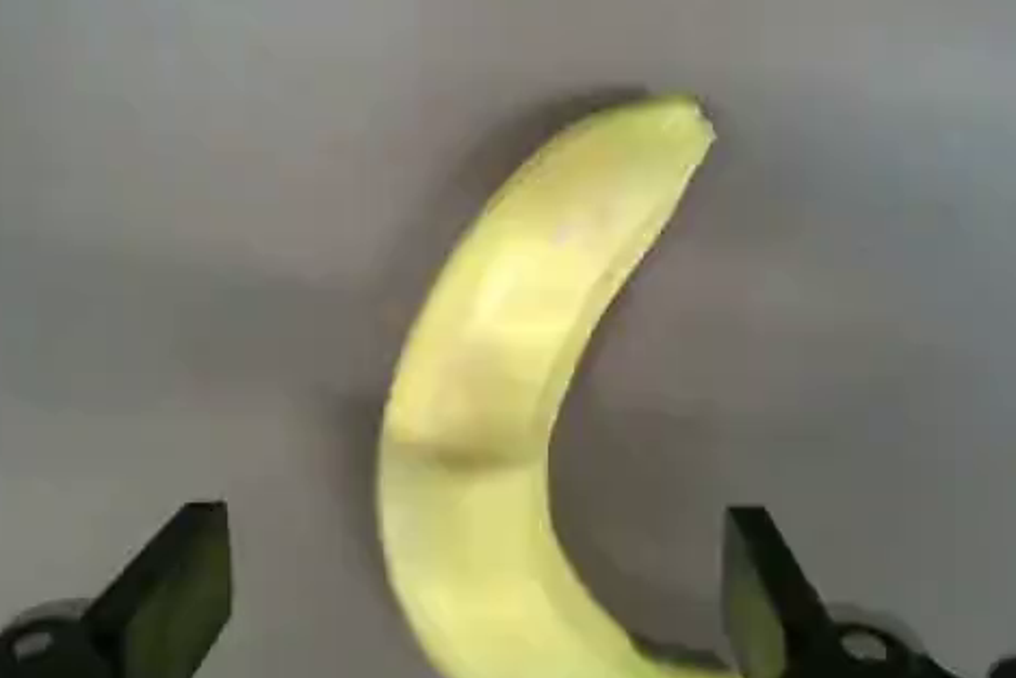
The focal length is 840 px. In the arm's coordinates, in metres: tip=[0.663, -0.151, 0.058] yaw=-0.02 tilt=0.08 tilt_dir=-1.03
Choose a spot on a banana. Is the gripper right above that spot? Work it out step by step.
Banana: pixel (477, 451)
Going straight down, the gripper lands at: (485, 436)
Offset right in the image ≈ -0.002 m
Offset up in the image ≈ -0.004 m
Image right, in the arm's axes = (cos(yaw), sin(yaw)) = (cos(-0.02), sin(-0.02)) = (1.000, -0.020)
Image up, in the arm's axes = (-sin(yaw), cos(yaw)) = (0.020, 1.000)
Move = offset right × image right + offset up × image up = -0.002 × (1.000, -0.020) + (-0.004) × (0.020, 1.000) = (-0.002, -0.004) m
New position = tip + move = (0.663, -0.151) + (-0.002, -0.004) = (0.661, -0.155) m
Distance to move = √((-0.002)² + (-0.004)²) = 0.004 m
Lined up (within 0.02 m)? 0.004 < 0.02, so yes
